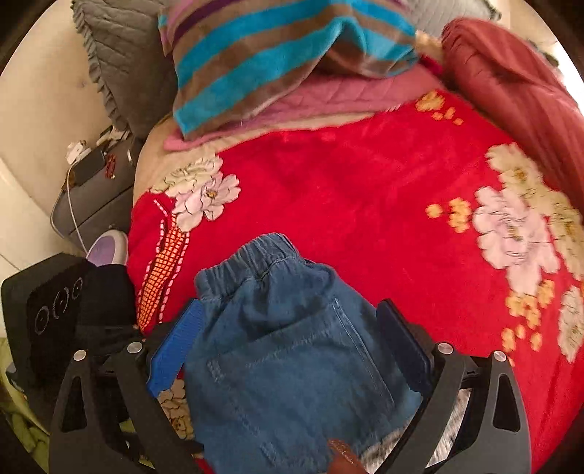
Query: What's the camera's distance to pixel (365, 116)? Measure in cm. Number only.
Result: 36.6
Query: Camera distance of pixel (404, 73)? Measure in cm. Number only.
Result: 35.2
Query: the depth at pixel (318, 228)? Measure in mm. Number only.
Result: 230
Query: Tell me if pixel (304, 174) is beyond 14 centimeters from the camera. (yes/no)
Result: yes
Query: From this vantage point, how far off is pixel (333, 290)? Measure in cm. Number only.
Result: 15.5
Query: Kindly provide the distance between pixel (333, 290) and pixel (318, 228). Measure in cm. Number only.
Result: 8.9
